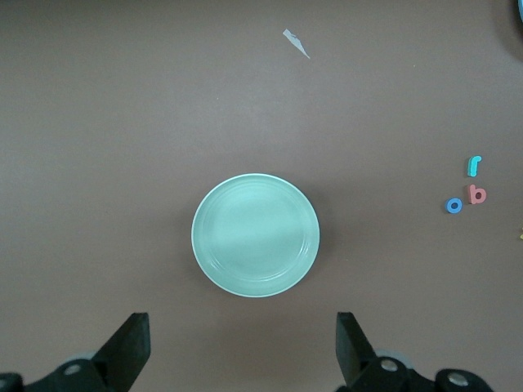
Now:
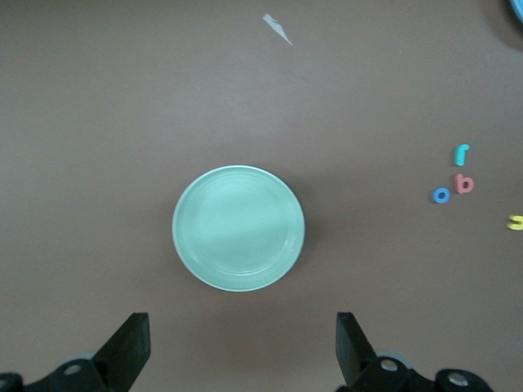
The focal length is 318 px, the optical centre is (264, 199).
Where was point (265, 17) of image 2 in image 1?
[285, 32]
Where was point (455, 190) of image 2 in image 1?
[468, 201]
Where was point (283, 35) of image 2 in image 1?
[302, 49]
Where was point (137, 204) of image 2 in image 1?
[157, 210]
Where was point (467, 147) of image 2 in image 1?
[480, 158]
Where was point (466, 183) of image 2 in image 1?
[478, 194]
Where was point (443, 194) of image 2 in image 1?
[456, 205]
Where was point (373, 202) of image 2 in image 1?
[387, 212]
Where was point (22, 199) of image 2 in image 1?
[46, 203]
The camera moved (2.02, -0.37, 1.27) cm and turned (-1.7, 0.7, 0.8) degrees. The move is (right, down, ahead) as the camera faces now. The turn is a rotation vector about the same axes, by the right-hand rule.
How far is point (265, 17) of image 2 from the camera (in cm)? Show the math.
In image 1: (285, 32)
Lens distortion: small
With the camera's turn undone = (285, 32) rotated by (1.7, -0.7, -0.8) degrees = (279, 20)
Disparity in x = 279 - 265 = 14 px
Pixels from centre = 279 - 264 = 15 px
Depth = (focal length · move right - pixels from centre · move ahead) / disparity = (318 · 2.02 - 15 · 1.27) / 14 = (642.36 - 19.05) / 14 = 623.31 / 14 = 44.5 cm
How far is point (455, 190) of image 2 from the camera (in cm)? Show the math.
In image 1: (468, 201)
Lens distortion: small
With the camera's turn undone = (468, 201) rotated by (1.7, -0.7, -0.8) degrees = (463, 189)
Disparity in x = 463 - 455 = 8 px, too small to triangulate
Depth ≈ 50.1 cm
